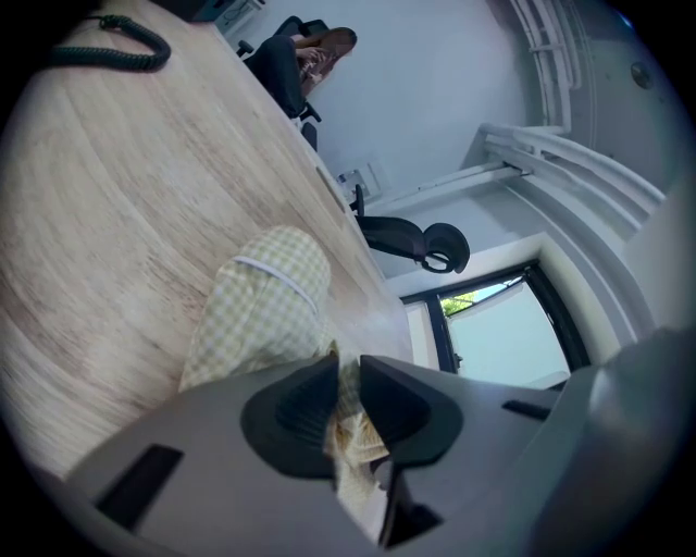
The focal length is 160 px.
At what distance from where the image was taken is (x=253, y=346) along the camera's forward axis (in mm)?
82

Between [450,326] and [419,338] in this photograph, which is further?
[450,326]

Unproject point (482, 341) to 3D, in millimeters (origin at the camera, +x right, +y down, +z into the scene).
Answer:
(990, 475, 969)

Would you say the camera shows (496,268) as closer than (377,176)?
Yes

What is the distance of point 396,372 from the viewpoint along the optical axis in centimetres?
7.7

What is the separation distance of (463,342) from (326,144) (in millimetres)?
2024

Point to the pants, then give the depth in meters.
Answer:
[261,305], 0.087 meters

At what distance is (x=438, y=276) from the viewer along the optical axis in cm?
102.3

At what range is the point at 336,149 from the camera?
1.27m

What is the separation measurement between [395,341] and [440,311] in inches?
30.19

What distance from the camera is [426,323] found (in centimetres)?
106.3

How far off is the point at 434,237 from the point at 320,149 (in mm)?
1406

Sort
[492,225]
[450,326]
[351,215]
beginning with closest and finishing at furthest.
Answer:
[351,215] → [492,225] → [450,326]

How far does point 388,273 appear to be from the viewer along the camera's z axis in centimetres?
110.2

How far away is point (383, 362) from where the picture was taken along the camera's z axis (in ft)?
0.29

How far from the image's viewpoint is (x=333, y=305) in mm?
211

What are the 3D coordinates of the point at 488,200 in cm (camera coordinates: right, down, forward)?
(118.4, -64.4, 105.9)

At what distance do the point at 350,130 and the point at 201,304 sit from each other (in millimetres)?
1679
